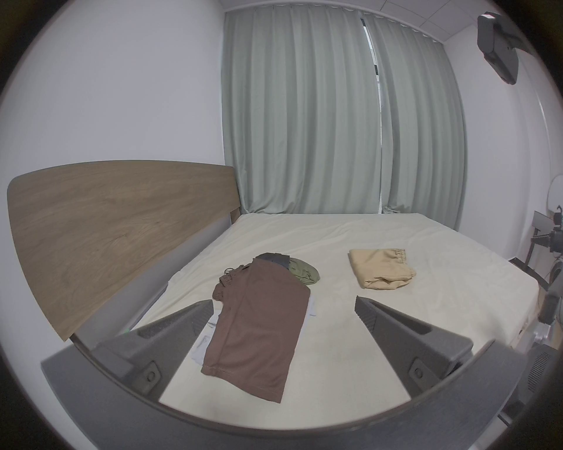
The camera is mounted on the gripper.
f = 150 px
Query: Ranking pixel (300, 251) and pixel (264, 164) by distance from the camera, which comes out farther?
Result: Pixel (264, 164) is deeper.
Query: Which of these two is further from the camera: pixel (358, 187), pixel (359, 223)?
Result: Pixel (358, 187) is further away.
Query: What distance is pixel (209, 257) from the camera at?
Result: Approximately 66.7 cm.
Query: need distance pixel (209, 257) to pixel (369, 202)
Result: It's about 149.6 cm.
Query: Tell me the distance from the camera to pixel (305, 98).
Result: Somewhere near 112.9 cm.
Query: Distance between pixel (305, 98) and pixel (358, 187) please
Result: It comes to 98.1 cm.
